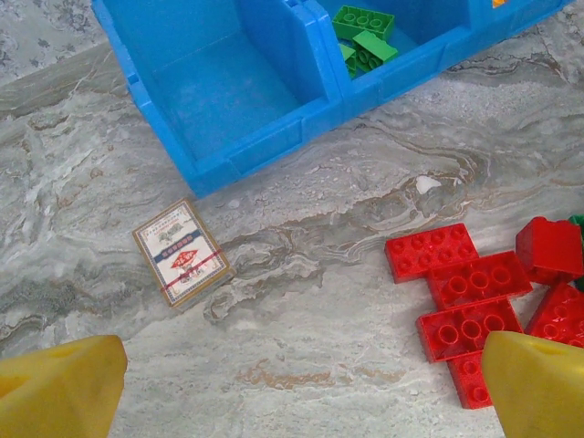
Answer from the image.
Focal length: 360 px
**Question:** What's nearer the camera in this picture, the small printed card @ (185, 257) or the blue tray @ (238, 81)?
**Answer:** The small printed card

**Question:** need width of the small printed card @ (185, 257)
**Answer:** ~5.7 centimetres

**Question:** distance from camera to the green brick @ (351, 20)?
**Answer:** ~40.1 centimetres

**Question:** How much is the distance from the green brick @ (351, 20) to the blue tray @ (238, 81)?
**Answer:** ~14.5 centimetres

